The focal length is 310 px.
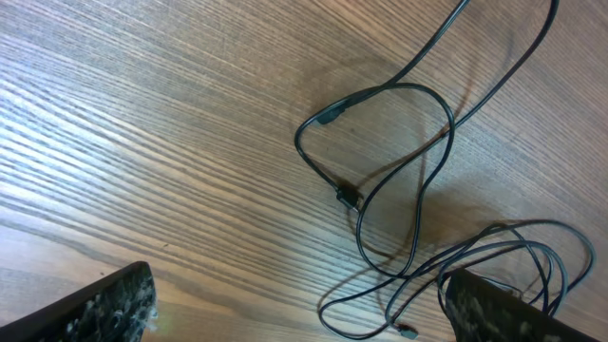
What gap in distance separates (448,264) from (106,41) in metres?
0.35

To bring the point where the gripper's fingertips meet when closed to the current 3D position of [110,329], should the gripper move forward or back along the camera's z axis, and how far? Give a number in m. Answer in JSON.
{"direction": "back", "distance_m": 0.018}

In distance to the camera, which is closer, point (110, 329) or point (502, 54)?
point (110, 329)

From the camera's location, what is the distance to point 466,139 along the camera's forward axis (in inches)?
10.09

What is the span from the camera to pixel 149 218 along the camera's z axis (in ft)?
0.77

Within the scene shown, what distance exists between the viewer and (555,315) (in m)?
0.42

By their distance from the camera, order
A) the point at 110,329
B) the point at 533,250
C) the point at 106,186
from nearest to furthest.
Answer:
1. the point at 110,329
2. the point at 106,186
3. the point at 533,250

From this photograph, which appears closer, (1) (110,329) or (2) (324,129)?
(1) (110,329)

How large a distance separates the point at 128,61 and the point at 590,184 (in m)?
0.42

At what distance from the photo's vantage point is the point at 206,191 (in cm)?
23.3

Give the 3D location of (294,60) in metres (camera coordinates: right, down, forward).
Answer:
(-0.007, -0.073, 0.202)

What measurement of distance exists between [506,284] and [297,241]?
0.27 meters

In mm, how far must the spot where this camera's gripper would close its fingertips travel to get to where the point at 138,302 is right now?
47

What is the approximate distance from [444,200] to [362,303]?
0.460ft

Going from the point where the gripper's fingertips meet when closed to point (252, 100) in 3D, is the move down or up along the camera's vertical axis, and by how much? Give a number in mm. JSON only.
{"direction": "up", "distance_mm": 82}

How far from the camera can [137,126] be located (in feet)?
0.66

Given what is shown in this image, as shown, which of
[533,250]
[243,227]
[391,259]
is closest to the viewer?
[243,227]

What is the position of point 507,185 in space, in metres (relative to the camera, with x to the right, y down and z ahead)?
(0.192, 0.013, 0.289)

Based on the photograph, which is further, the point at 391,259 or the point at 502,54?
the point at 391,259

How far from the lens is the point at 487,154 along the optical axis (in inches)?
10.55

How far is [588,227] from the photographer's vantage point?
0.34 metres

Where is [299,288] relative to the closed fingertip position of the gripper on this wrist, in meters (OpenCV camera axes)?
(-0.004, 0.080, 0.205)

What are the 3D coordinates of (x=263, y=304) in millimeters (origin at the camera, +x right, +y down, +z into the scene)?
(-40, 130, 302)

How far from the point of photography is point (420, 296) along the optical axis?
0.34 meters

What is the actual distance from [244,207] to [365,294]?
0.551 ft

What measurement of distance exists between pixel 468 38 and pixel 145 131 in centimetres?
23.3

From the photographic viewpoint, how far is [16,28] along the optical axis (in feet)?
0.55
